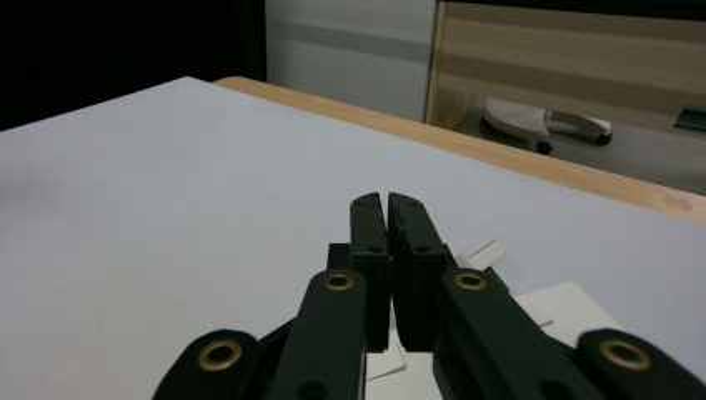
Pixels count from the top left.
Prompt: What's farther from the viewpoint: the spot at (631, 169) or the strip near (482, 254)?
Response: spot at (631, 169)

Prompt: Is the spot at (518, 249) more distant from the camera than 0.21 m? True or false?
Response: true

